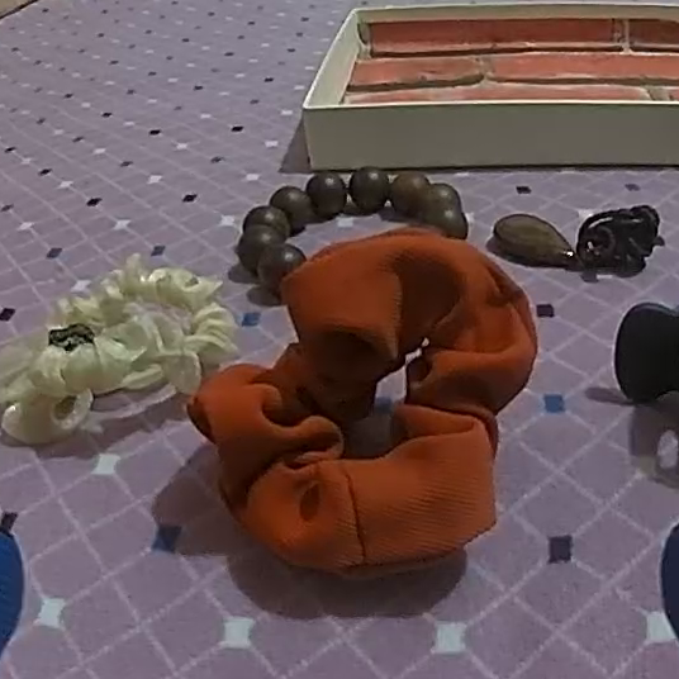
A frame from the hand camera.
- Sweeping across the image from its right edge, which of the orange scrunchie @ (374, 300) or the cream scrunchie @ (142, 328) would the gripper draw level with first?
= the orange scrunchie
- If the cream scrunchie @ (142, 328) stays put and the orange scrunchie @ (374, 300) is nudged so they separate, which way is the orange scrunchie @ (374, 300) nudged, left or right, as the camera sees it?
= right
